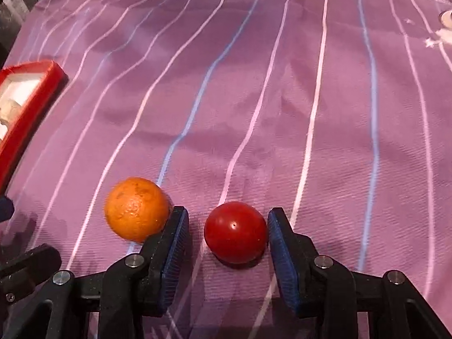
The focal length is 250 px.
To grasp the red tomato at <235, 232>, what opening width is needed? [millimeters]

29 mm

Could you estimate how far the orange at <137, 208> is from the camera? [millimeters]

119 mm

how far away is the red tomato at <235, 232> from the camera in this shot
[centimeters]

10.4 cm

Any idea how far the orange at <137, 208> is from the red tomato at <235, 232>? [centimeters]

5.1 cm

